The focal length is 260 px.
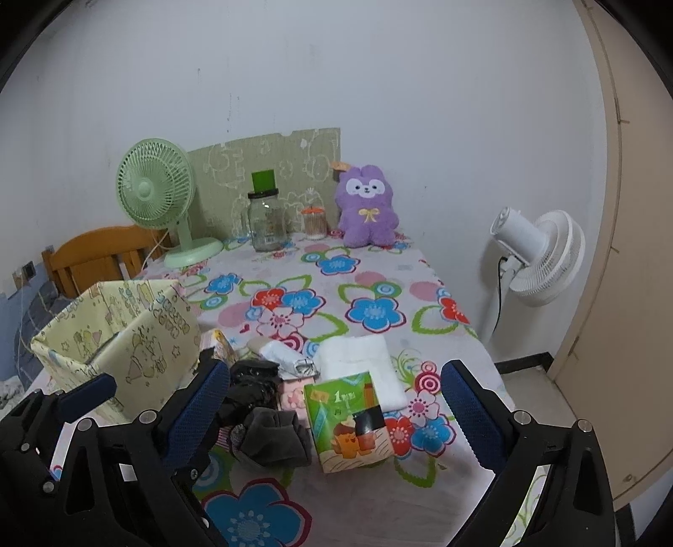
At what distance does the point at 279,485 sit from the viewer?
0.153 meters

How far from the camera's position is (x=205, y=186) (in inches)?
25.34

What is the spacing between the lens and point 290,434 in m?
0.160

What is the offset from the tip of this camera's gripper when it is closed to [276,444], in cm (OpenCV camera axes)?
(-4.2, 7.4, 2.7)

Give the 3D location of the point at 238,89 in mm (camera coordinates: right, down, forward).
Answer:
(-258, -534, 511)

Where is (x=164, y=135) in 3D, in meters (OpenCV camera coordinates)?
(-0.511, -0.460, 0.552)

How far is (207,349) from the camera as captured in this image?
224 mm

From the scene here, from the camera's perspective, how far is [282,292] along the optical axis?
417mm

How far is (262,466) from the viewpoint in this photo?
152 mm

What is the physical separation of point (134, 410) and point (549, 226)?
88.4cm

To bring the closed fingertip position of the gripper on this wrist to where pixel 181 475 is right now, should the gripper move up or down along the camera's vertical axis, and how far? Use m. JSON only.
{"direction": "down", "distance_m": 0.033}

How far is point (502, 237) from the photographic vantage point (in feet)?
1.812

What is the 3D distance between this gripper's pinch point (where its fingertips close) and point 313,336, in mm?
187

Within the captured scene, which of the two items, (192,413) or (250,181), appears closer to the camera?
(192,413)

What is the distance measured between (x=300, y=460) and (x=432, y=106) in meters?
0.774

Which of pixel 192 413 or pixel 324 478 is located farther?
pixel 324 478

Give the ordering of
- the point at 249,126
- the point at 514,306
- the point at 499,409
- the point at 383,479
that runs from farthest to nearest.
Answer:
1. the point at 514,306
2. the point at 249,126
3. the point at 383,479
4. the point at 499,409

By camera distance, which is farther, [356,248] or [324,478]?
[356,248]

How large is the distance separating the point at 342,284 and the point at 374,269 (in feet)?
0.253

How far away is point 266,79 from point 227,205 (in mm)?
380

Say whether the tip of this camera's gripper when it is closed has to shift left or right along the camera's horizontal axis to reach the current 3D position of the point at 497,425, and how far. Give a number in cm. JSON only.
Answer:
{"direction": "right", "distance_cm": 5.1}

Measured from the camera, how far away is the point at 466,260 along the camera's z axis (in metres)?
0.746

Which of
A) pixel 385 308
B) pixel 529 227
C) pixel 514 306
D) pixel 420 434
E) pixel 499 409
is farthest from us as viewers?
pixel 514 306

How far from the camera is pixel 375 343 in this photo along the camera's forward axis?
25.6 centimetres

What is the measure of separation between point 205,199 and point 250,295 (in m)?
0.444

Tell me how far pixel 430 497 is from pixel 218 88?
34.86 inches

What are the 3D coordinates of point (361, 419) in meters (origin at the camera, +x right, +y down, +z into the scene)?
(0.020, 0.095, 0.171)
